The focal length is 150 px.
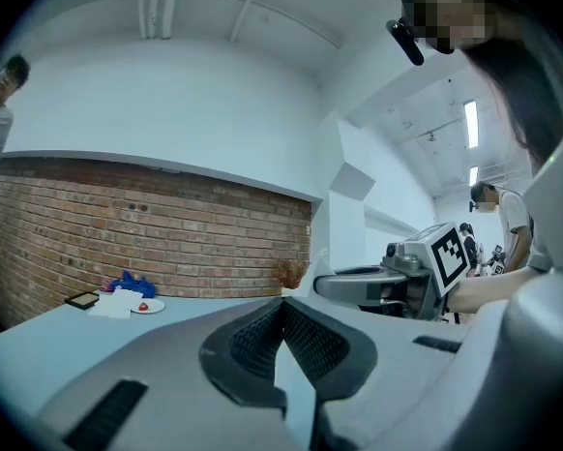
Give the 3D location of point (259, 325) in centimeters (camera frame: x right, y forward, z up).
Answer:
(-1.2, 7.3, -5.7)

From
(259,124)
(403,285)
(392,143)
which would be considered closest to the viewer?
(403,285)

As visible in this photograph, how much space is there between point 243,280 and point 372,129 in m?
2.710

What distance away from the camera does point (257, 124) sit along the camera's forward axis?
84.5 cm

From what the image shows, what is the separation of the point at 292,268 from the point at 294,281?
71 mm

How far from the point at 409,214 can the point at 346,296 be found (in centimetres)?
270.1

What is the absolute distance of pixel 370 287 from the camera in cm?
13.7

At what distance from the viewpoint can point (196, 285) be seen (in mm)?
677

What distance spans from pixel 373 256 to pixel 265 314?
1.744 meters

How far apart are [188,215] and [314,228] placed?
2.721 feet

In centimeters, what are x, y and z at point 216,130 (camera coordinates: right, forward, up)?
(-37.0, 70.6, 54.5)

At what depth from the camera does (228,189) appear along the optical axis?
0.838m

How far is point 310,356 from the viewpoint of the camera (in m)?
0.068

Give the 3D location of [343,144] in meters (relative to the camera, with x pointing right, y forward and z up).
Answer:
(0.437, 0.906, 0.567)

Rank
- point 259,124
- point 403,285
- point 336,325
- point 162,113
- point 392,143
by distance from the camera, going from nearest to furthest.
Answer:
point 336,325, point 403,285, point 162,113, point 259,124, point 392,143

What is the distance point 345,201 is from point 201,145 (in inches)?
39.66

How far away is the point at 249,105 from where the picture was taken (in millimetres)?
833

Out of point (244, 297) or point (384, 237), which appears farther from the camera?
point (384, 237)

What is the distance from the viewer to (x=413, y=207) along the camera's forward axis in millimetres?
2106

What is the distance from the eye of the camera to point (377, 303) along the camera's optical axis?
0.131m

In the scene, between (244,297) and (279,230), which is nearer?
(244,297)

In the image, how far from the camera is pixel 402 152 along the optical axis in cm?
242.7

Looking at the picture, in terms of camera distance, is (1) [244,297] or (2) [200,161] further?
(1) [244,297]
